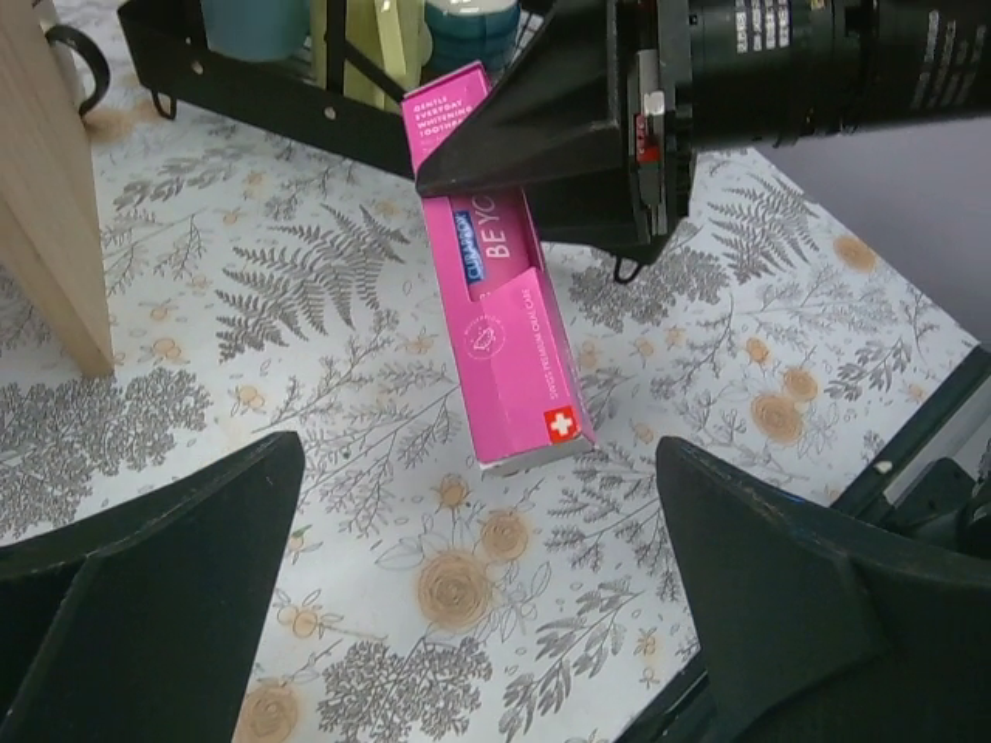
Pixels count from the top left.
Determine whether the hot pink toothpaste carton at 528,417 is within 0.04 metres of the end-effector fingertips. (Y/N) N
